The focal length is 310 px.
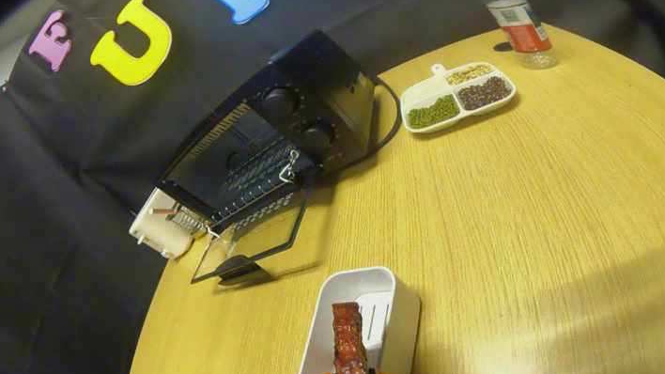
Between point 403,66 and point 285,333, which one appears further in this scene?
point 403,66

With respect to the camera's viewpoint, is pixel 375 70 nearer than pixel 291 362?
No

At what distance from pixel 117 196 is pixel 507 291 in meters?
1.36

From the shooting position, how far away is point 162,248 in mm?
701

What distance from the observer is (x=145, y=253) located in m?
1.04

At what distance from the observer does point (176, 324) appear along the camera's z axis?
489mm

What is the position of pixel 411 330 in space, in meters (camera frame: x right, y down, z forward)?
(0.058, 0.117, 0.191)

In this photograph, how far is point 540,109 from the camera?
0.909 feet

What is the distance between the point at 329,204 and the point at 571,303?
1.047ft

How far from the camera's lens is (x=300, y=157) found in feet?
1.33

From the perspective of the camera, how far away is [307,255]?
0.36 meters

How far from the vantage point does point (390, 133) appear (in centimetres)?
42.9

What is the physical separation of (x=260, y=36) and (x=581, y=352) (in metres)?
0.87

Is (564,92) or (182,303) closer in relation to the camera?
(564,92)

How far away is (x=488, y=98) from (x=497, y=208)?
0.592 ft

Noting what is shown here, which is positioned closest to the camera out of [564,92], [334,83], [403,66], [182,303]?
[564,92]

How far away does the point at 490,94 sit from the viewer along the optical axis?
0.33 metres

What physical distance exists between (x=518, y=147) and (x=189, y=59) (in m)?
0.85

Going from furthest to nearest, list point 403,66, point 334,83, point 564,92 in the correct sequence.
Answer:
point 403,66 > point 334,83 > point 564,92

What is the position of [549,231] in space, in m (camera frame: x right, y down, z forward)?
(0.163, 0.029, 0.182)

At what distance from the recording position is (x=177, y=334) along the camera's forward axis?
458 mm

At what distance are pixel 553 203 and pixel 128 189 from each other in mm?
1312

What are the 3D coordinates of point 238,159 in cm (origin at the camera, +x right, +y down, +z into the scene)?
(-20.8, -7.6, 64.8)
